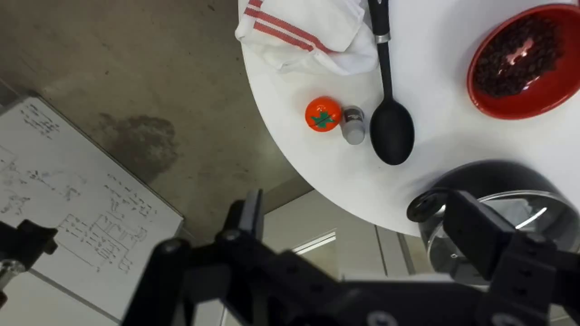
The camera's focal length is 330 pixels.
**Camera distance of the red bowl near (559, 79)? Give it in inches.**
Roughly 19.2 inches

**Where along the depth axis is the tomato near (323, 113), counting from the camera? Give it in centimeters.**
Roughly 53.7 centimeters

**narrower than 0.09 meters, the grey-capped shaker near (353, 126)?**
Yes

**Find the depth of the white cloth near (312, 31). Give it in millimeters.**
Roughly 479 millimeters

